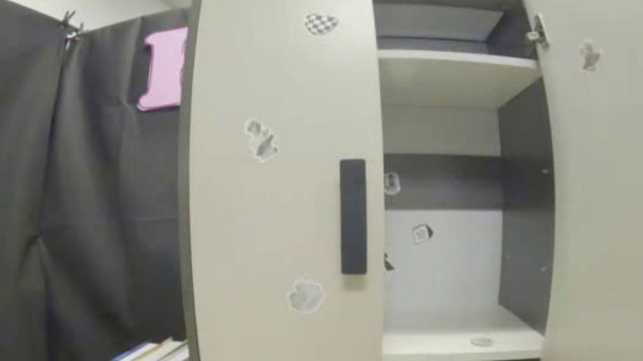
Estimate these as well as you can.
| the spot at (143, 314) depth (from camera) | 41.7 inches |
| more distant: the spot at (337, 360) or the spot at (111, 345) | The spot at (111, 345) |
| camera range to the spot at (140, 333) | 41.3 inches |
| nearer to lens (the spot at (92, 286) / the spot at (631, 186)) | The spot at (631, 186) |
| the spot at (182, 188) camera range | 21.8 inches |
